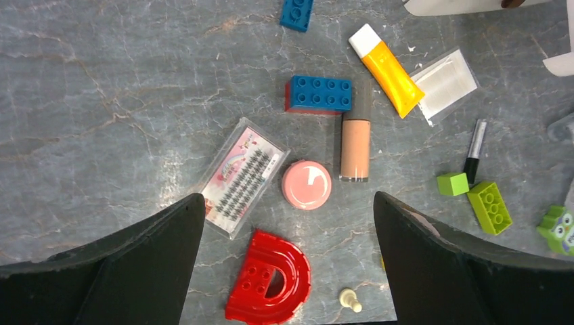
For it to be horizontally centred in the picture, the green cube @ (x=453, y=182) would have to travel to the left.
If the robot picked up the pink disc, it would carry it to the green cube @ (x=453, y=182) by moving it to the right in the frame.
